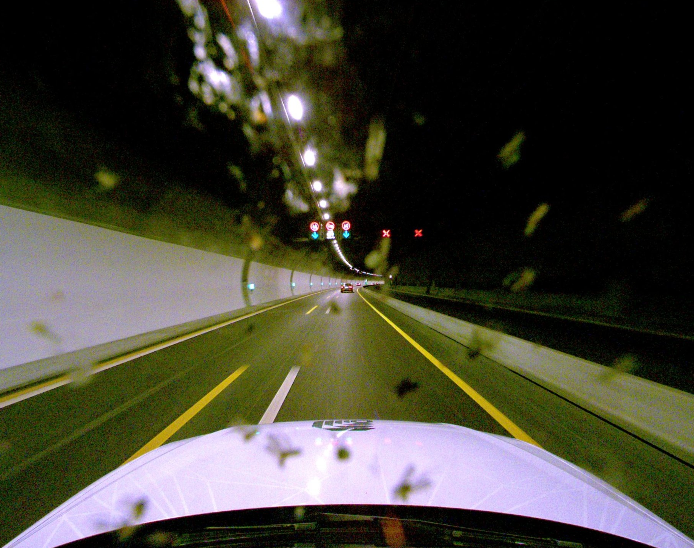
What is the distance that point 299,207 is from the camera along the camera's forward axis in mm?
25369

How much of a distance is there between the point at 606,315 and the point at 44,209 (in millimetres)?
17543

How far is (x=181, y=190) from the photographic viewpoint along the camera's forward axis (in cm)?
1220

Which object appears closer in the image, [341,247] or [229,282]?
[229,282]

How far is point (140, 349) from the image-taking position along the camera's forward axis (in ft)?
28.0

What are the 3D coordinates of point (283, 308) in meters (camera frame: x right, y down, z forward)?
(-3.85, 2.06, 22.21)

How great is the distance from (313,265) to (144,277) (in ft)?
158

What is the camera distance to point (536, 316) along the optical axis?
49.6 feet

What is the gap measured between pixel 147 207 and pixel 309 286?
5124 centimetres

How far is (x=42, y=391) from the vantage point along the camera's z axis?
5.29 meters

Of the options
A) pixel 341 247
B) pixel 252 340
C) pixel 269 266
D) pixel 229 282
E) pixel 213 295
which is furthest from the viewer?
pixel 341 247

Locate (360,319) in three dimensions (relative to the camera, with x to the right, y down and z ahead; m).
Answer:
(0.53, 1.79, 14.78)

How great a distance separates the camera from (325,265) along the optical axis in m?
74.2

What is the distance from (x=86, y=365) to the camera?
684cm

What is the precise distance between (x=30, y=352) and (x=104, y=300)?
109 inches

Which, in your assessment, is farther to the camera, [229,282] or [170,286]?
[229,282]

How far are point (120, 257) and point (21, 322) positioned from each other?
3.65m

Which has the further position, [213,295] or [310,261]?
[310,261]

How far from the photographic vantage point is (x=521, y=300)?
844 inches

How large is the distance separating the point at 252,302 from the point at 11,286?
1824 centimetres

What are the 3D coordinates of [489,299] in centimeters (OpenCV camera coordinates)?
(985, 178, 2596)

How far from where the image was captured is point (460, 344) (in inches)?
344

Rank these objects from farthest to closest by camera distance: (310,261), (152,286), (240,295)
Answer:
(310,261) > (240,295) > (152,286)
